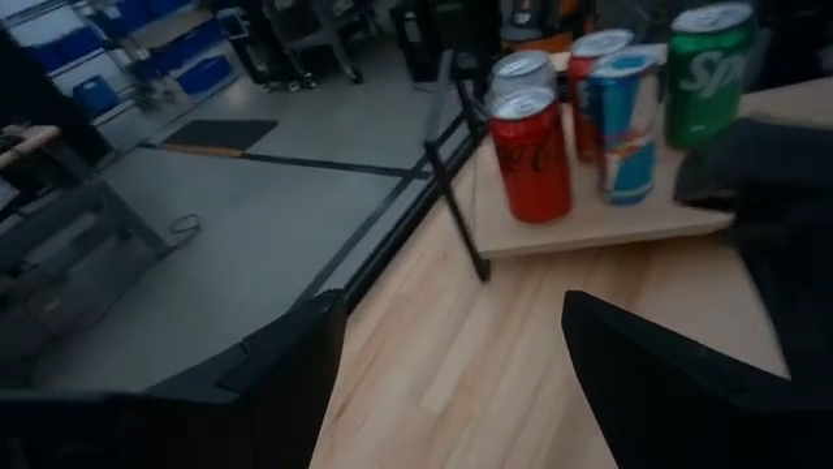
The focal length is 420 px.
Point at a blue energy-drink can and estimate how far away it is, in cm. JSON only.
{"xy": [622, 80], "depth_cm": 33.3}
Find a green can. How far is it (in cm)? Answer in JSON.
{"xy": [712, 30], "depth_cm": 35.3}
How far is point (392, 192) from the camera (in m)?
2.278
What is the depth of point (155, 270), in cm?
242.9
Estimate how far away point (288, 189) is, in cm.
266.5
